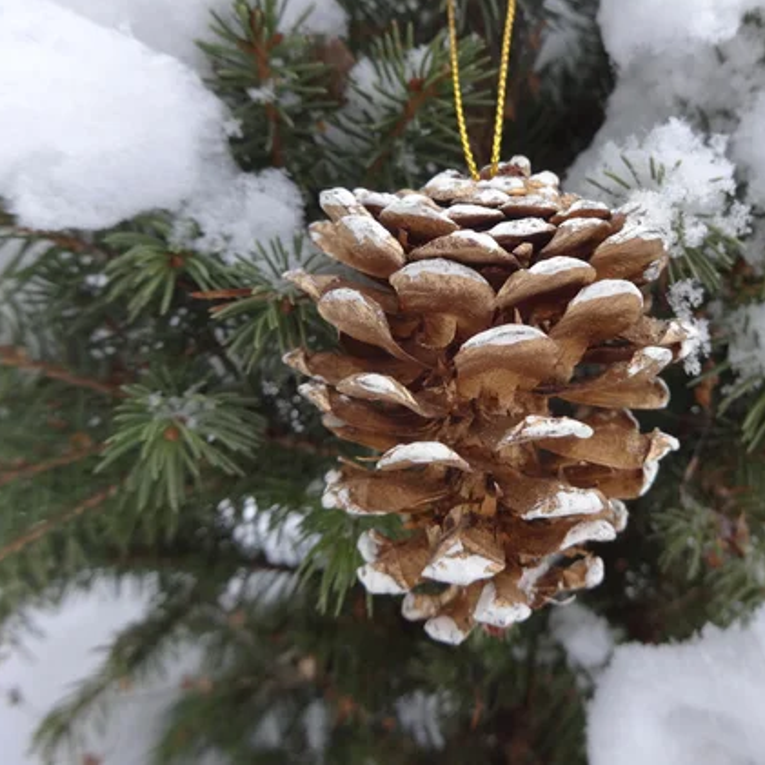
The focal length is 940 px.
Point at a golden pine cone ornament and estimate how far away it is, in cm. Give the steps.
Pixel: (487, 387)
Endpoints: (484, 173), (495, 627)
Size in pixels = √((495 − 484)² + (627 − 173)²) = 454 px
Real size ≈ 7.2 cm
Depth = focal length × real size / size in pixels = 940 × 7.2 / 454 = 14.9 cm
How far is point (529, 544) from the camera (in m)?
0.154
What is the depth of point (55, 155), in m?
0.154
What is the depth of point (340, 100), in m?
0.192
